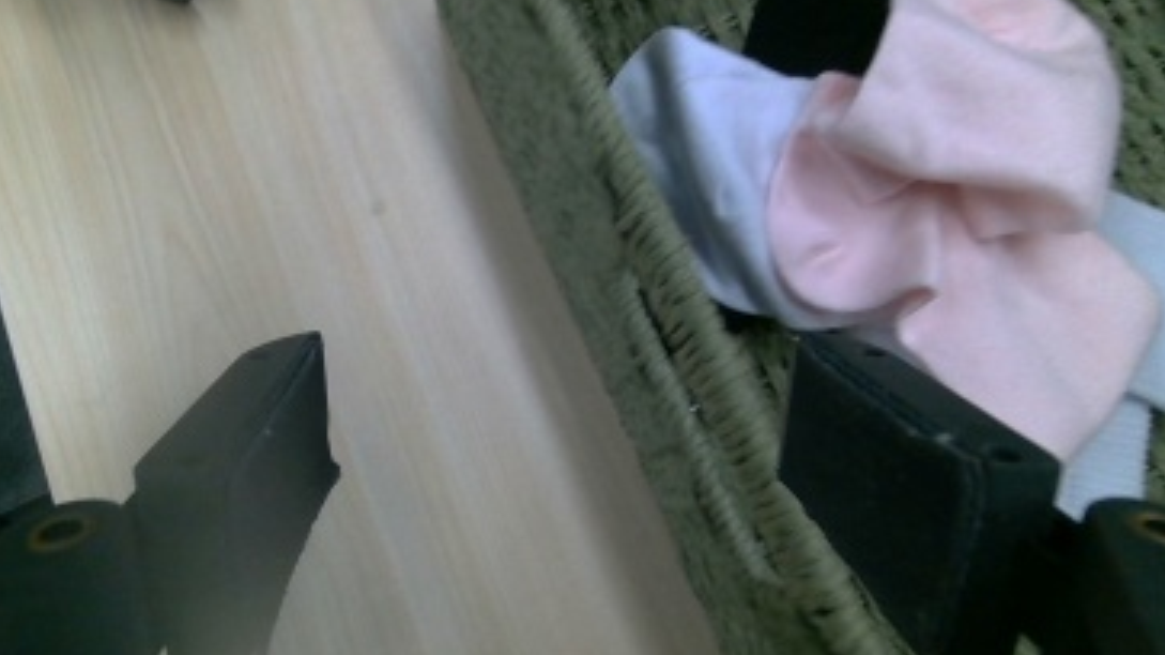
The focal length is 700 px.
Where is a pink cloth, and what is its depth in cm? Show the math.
Location: (941, 184)
Edges: (819, 77), (1132, 267)
Size in pixels = sqrt((1132 - 819)^2 + (267 - 77)^2) = 366 px
Real size: about 10.9 cm
Distance from the camera = focal length * real size / size in pixels = 700 * 10.9 / 366 = 20.8 cm
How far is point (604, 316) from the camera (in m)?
0.205
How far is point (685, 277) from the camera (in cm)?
13.5
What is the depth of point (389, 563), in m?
0.242
